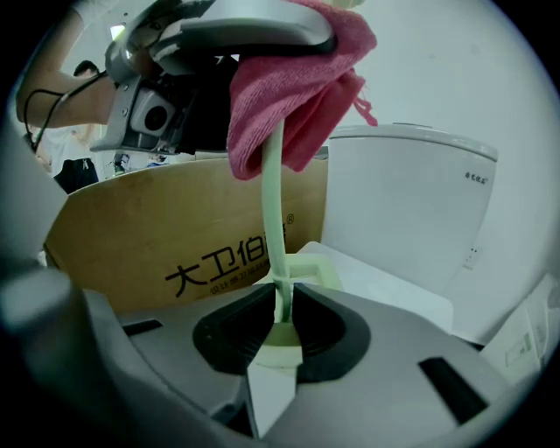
- Distance from camera: which is greater, the spot at pixel <195, 161> or the spot at pixel <356, 116>?
- The spot at pixel <356, 116>.
- Say the depth of the spot at pixel <385, 232>. I need it in cm.
- 25.1 cm.
- Please compare the spot at pixel <285, 199> and the spot at pixel <190, 246> and say which is nearer to the camera.
- The spot at pixel <190, 246>.
